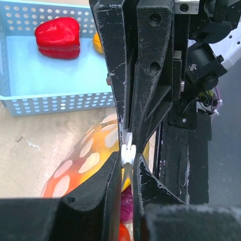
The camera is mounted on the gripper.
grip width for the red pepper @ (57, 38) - 0.084 m
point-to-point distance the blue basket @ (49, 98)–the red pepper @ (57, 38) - 0.148 m
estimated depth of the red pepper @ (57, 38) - 0.426 m
